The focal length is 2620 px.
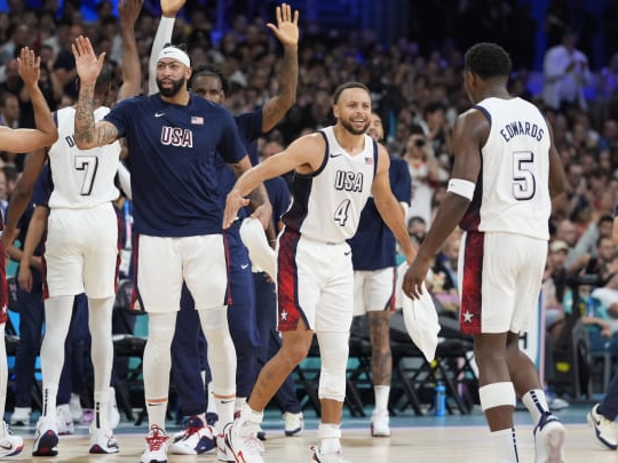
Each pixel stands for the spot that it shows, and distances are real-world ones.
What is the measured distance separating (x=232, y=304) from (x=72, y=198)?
135 centimetres

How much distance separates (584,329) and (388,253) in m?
9.80

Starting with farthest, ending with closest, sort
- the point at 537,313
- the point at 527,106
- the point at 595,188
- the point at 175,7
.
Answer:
the point at 595,188 → the point at 537,313 → the point at 175,7 → the point at 527,106

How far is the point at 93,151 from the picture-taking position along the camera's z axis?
18151mm

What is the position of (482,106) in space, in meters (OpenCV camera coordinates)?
(0.99, -0.71, 14.89)

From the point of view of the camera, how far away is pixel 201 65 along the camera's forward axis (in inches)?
750

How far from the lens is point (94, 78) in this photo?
1585cm

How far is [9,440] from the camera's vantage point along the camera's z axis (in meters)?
16.8

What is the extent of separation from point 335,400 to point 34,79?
2.77m

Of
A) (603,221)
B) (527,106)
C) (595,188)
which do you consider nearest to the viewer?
(527,106)

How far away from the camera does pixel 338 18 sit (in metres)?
53.5

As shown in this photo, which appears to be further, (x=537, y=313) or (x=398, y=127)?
(x=398, y=127)

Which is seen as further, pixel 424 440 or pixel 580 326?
pixel 580 326

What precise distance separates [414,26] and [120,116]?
37402 mm

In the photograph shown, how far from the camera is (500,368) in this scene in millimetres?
14739

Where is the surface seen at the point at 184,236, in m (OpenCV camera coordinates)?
(-0.78, 0.03, 16.37)

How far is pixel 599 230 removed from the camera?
114ft

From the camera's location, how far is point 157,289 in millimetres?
16356

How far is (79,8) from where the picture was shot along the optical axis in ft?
137

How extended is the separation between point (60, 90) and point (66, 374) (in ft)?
33.5

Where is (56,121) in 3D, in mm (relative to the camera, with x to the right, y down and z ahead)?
(-1765, -768, 18306)

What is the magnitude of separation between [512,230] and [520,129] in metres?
0.59

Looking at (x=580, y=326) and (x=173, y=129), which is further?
(x=580, y=326)
